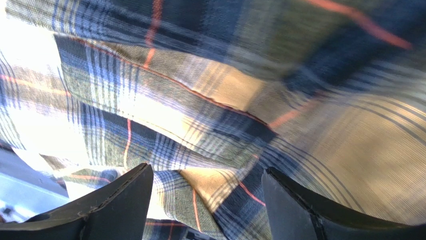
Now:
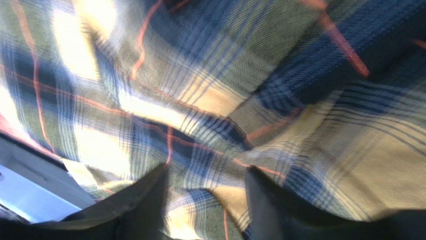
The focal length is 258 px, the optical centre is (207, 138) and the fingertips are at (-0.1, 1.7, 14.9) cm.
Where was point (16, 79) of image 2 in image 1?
out of view
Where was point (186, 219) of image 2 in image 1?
[156, 200]
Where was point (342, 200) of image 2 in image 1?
[323, 180]
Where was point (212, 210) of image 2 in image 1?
[180, 191]
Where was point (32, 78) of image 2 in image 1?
out of view
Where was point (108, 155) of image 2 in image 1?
[59, 141]
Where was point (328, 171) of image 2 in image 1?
[308, 150]
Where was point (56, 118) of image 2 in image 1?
out of view
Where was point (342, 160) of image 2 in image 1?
[321, 138]
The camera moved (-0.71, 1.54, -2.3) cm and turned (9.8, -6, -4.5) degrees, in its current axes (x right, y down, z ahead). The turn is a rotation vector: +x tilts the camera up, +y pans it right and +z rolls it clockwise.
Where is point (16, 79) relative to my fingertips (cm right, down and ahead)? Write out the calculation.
Same point in image 1: out of view, so can't triangulate
Depth by eye: about 23.8 cm
Right of the camera: about -17.9 cm
Down from the camera: about -5.6 cm
From the fingertips = (right, down, depth) - fingertips = (-17.9, -5.6, 23.8) - (-0.1, 1.7, 14.9) = (-17.8, -7.3, 8.9) cm
Between the fingers? no
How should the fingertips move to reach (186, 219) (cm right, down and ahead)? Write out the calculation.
Same point in image 1: (156, 200)
Lens distortion: small
With the camera's turn undone = (156, 200) rotated by (-9.8, 6, 4.5) degrees = (175, 244)
Disparity in y = 244 - 219 = 25 px
Pixels from centre = 244 - 138 = 106 px
Depth = (focal length * move down - pixels from centre * move ahead) / disparity = (258 * 1.54 - 106 * (-2.3)) / 25 = (397.32 - (-243.8)) / 25 = 641.12 / 25 = 25.6 cm
Right of the camera = (x - centre x) * depth / focal length = (186 - 207) * 25.6 / 258 = -2.1 cm
Down from the camera = (y - centre y) * depth / focal length = (219 - 138) * 25.6 / 258 = 8.0 cm
From the fingertips = (right, down, depth) - fingertips = (-2.1, 8.0, 25.6) - (-0.1, 1.7, 14.9) = (-2.0, 6.3, 10.7) cm
Between the fingers? no
